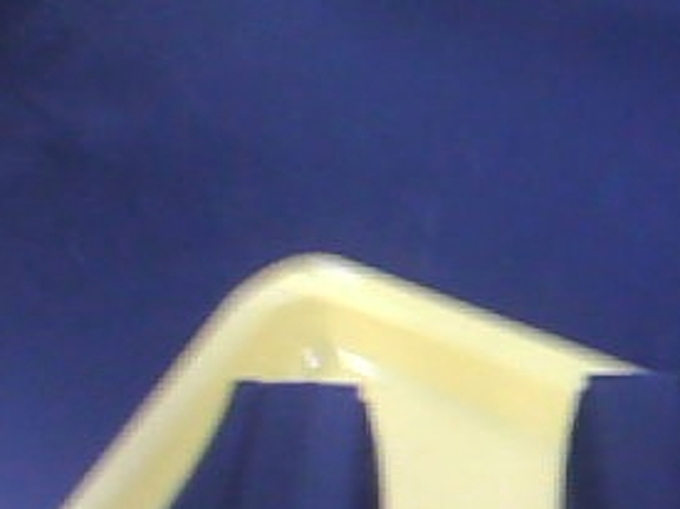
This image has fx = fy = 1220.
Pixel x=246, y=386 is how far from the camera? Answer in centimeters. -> 10.9 centimeters
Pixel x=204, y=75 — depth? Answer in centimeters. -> 65.3 centimeters
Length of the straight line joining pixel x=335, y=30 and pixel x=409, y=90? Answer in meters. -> 0.073 meters
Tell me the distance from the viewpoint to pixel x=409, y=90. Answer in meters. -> 0.587 meters
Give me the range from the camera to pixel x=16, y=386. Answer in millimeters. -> 557 millimeters
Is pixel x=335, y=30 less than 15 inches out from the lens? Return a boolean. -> false
